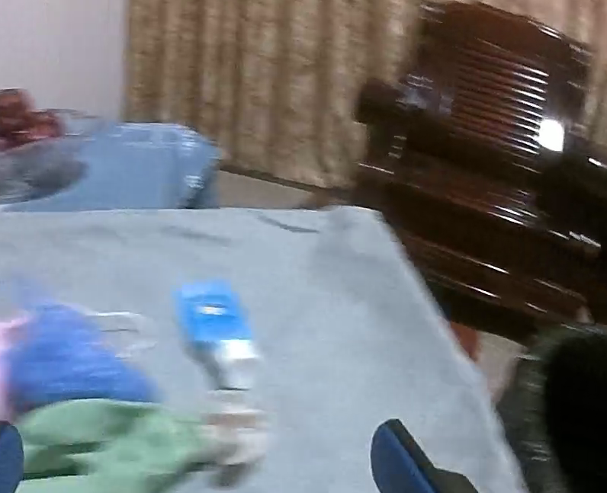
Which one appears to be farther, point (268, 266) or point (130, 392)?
point (268, 266)

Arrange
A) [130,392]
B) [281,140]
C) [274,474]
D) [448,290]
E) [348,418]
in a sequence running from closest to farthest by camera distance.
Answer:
1. [130,392]
2. [274,474]
3. [348,418]
4. [448,290]
5. [281,140]

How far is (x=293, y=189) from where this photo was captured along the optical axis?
2.28 metres

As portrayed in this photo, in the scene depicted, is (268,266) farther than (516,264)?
No

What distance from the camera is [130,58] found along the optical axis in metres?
2.40

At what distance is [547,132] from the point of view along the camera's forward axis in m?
1.63

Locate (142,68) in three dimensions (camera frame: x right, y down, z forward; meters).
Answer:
(-0.844, -1.024, 2.393)

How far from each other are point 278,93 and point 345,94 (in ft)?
1.08

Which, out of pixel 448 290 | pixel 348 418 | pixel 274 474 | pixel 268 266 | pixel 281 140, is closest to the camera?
pixel 274 474

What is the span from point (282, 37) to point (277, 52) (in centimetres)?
7.8

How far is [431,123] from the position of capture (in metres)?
1.75

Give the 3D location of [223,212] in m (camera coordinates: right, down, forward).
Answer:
(-0.090, -0.038, 0.524)

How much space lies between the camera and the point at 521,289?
50.09 inches

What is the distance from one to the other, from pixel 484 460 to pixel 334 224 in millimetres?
322

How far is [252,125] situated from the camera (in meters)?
2.33

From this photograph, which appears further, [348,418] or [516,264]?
[516,264]

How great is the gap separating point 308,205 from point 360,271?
5.493ft

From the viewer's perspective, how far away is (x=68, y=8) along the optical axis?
1.88m

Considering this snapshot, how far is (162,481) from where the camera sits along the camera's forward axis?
214 mm

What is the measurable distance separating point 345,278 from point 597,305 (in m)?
1.55

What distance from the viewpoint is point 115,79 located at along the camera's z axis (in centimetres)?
237.2

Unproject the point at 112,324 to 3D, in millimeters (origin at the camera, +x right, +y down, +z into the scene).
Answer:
(-153, 62, 353)

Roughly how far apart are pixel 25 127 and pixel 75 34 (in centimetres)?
180.4
